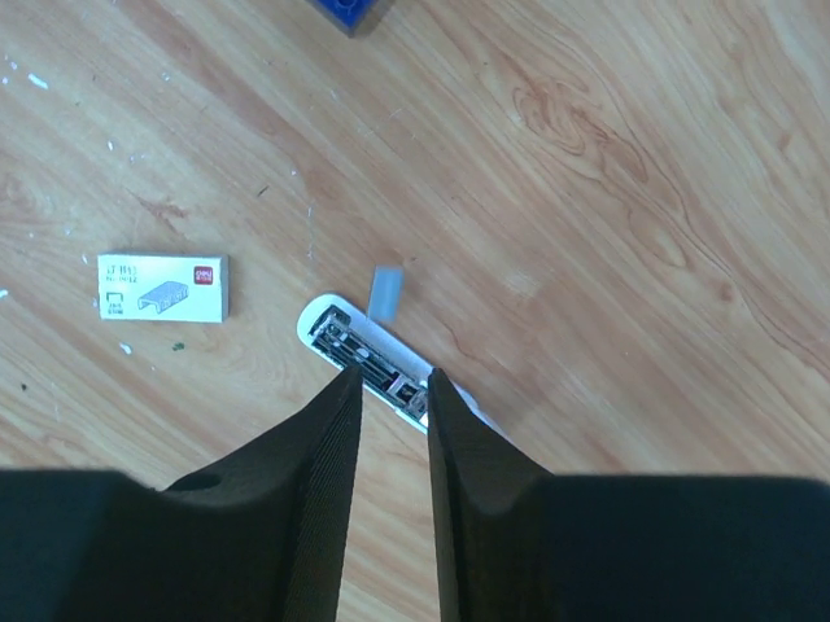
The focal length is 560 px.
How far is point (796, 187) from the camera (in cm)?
29.6
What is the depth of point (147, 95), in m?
0.249
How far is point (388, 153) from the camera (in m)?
0.267
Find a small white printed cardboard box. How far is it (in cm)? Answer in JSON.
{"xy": [162, 288], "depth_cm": 25.3}
